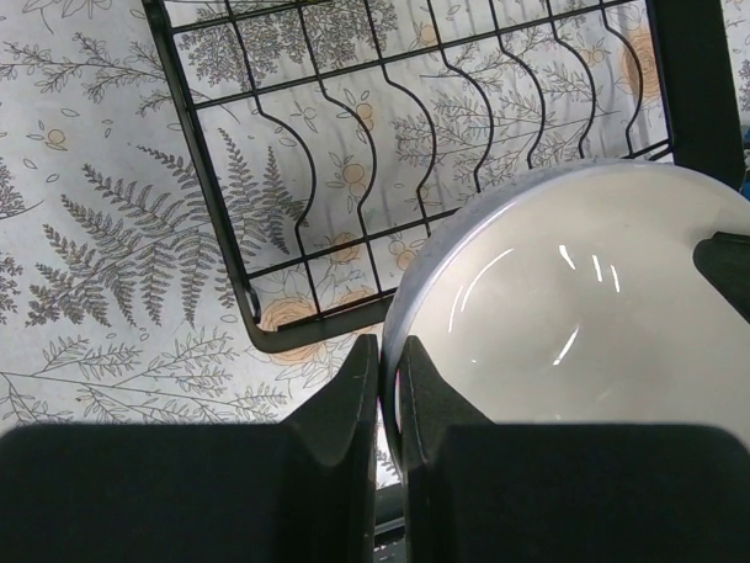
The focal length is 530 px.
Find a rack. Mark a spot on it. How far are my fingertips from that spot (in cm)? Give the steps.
Where the fingertips would meet: pixel (393, 339), depth ≈ 14.9 cm
Rack: pixel (693, 138), depth ≈ 32.3 cm
Forward = object depth − fingertip depth = 32.3 − 14.9 = 17.4 cm
Right of the fingertips ≈ 18.2 cm
Down from the fingertips ≈ -10.1 cm
Total distance = √(forward² + right² + down²) = √(17.4² + 18.2² + (-10.1)²) = 27.1 cm
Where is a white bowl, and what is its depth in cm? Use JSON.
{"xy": [574, 325], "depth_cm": 18.4}
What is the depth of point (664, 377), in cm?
17.6
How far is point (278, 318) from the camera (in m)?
0.309
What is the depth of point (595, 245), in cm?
17.0
